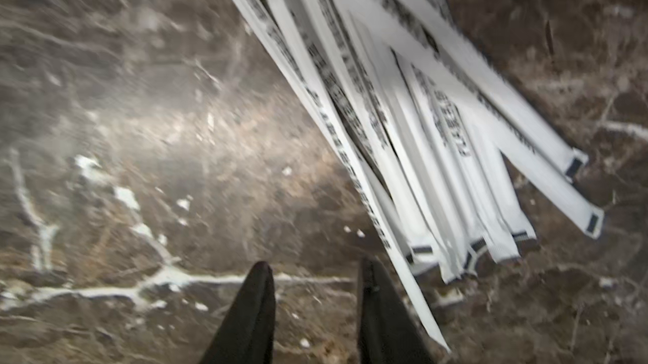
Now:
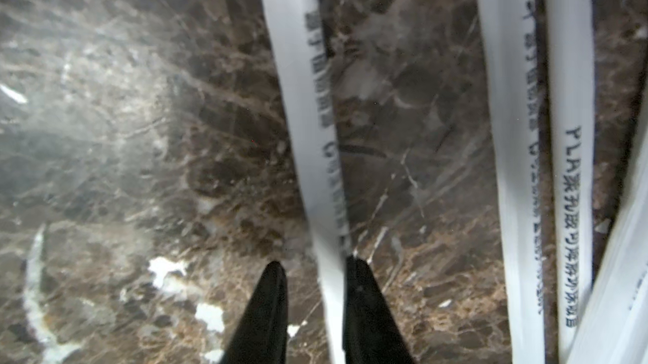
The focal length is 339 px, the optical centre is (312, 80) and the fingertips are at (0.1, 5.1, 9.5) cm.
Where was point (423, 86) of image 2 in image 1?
[186, 13]
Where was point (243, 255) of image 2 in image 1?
[128, 148]
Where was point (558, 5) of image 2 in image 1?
out of view
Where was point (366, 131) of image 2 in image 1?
[165, 49]
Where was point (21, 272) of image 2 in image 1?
[11, 175]
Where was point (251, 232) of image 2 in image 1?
[126, 131]
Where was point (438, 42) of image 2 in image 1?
out of view
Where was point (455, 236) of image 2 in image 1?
[263, 113]
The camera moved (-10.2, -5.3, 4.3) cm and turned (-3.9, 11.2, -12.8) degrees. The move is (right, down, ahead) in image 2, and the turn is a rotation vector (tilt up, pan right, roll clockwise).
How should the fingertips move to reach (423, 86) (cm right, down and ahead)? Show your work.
Match in image 1: (186, 13)
Lens distortion: small
Corrected for the turn = (186, 13) rotated by (3.9, -11.2, 12.8) degrees = (124, -56)
Parallax in x = 124 - 423 = -299 px
Pixels from centre = 124 - 312 = -188 px
Depth = (focal length × move right - pixels from centre × move ahead) / parallax = (339 × (-10.2) - (-188) × 4.3) / (-299) = (-3457.8 - (-808.4)) / (-299) = -2649.4 / (-299) = 8.9 cm
Right of the camera = (x - centre x) × depth / focal length = (423 - 312) × 8.9 / 339 = 2.9 cm
Down from the camera = (y - centre y) × depth / focal length = (86 - 80) × 8.9 / 339 = 0.2 cm
Offset = (right, down, depth) - fingertips = (2.9, 0.2, 8.9) - (0.1, 5.1, 9.5) = (2.8, -4.9, -0.6) cm
If I closed now, would that point be between the fingertips? no
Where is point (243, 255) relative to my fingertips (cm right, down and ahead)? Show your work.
Match in image 1: (128, 148)
Lens distortion: small
Corrected for the turn = (128, 148) rotated by (3.9, -11.2, 12.8) degrees = (23, 76)
Parallax in x = 23 - 243 = -220 px
Pixels from centre = 23 - 312 = -289 px
Depth = (focal length × move right - pixels from centre × move ahead) / parallax = (339 × (-10.2) - (-289) × 4.3) / (-220) = (-3457.8 - (-1242.7)) / (-220) = -2215.1 / (-220) = 10.1 cm
Right of the camera ≈ -2.1 cm
Down from the camera ≈ 4.9 cm
Offset = (right, down, depth) - fingertips = (-2.1, 4.9, 10.1) - (0.1, 5.1, 9.5) = (-2.2, -0.2, 0.6) cm
If I closed now, would that point be between the fingertips? maybe
